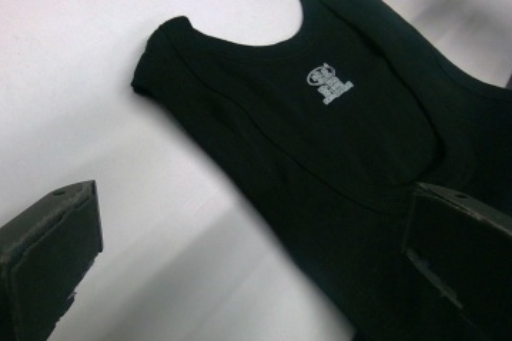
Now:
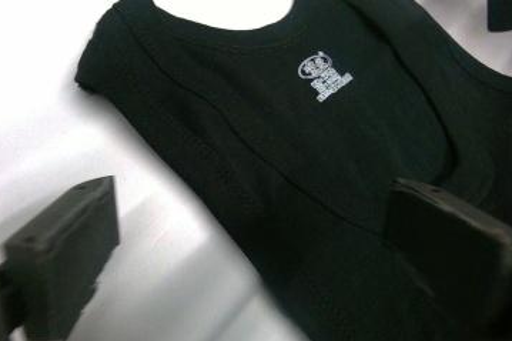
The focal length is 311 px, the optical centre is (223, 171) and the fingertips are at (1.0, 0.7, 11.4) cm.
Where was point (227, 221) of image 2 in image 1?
[252, 195]
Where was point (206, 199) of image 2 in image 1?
[235, 177]
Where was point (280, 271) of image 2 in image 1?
[295, 236]
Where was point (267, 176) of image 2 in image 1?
[284, 162]
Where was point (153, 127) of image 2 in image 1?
[193, 121]
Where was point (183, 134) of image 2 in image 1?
[217, 127]
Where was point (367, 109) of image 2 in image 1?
[366, 110]
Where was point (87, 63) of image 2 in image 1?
[142, 71]
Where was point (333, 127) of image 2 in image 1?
[337, 125]
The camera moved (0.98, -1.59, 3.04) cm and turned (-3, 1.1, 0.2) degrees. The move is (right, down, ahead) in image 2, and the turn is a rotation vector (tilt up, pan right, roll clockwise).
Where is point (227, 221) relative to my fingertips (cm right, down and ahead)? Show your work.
Match in image 1: (252, 195)
Lens distortion: small
With the camera's turn undone = (252, 195) rotated by (3, -1.1, -0.2) degrees = (246, 179)
Disparity in y = 179 - 221 = -42 px
Pixels from centre = 179 - 171 = 8 px
Depth = (focal length × move down - pixels from centre × move ahead) / disparity = (311 × (-1.59) - 8 × 3.04) / (-42) = (-494.49 - 24.32) / (-42) = -518.81 / (-42) = 12.4 cm
Right of the camera = (x - centre x) × depth / focal length = (227 - 223) × 12.4 / 311 = 0.2 cm
Down from the camera = (y - centre y) × depth / focal length = (221 - 171) × 12.4 / 311 = 2.0 cm
Offset = (right, down, depth) - fingertips = (0.2, 2.0, 12.4) - (1.0, 0.7, 11.4) = (-0.8, 1.3, 1.0) cm
Would closing now pinch that exact spot? maybe
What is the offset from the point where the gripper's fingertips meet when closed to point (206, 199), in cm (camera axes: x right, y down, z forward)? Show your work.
Match in image 1: (235, 177)
Lens distortion: small
With the camera's turn undone = (235, 177) rotated by (3, -1.1, -0.2) degrees = (229, 161)
Disparity in y = 161 - 199 = -38 px
Pixels from centre = 161 - 171 = -10 px
Depth = (focal length × move down - pixels from centre × move ahead) / disparity = (311 × (-1.59) - (-10) × 3.04) / (-38) = (-494.49 - (-30.4)) / (-38) = -464.09 / (-38) = 12.2 cm
Right of the camera = (x - centre x) × depth / focal length = (206 - 223) × 12.2 / 311 = -0.7 cm
Down from the camera = (y - centre y) × depth / focal length = (199 - 171) × 12.2 / 311 = 1.1 cm
Offset = (right, down, depth) - fingertips = (-0.7, 1.1, 12.2) - (1.0, 0.7, 11.4) = (-1.7, 0.4, 0.8) cm
Would closing now pinch that exact spot? maybe
